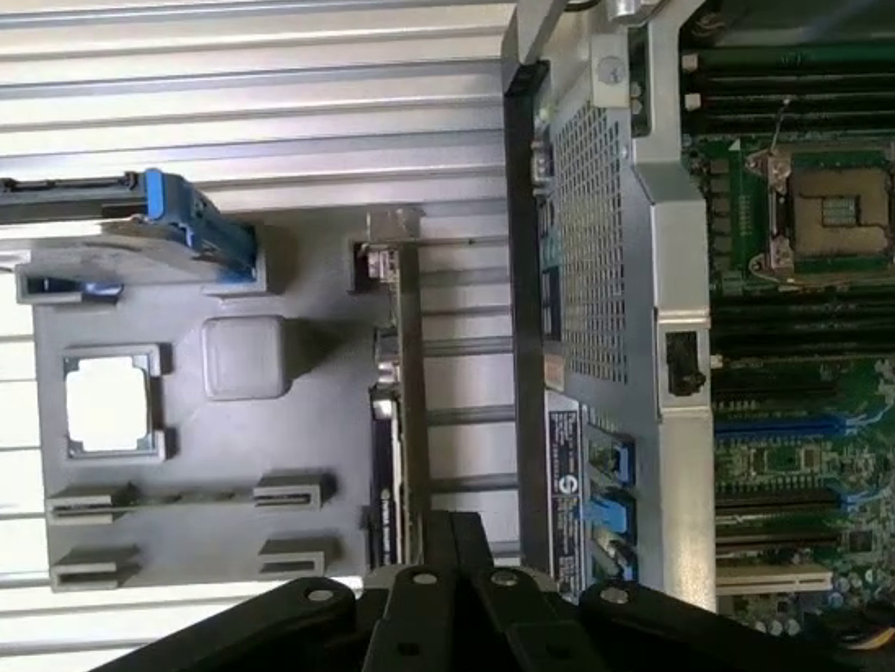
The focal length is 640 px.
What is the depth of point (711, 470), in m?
0.20
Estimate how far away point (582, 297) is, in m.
0.28
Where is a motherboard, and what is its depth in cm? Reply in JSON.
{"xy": [806, 134], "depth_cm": 34.5}
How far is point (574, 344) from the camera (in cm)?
29.1
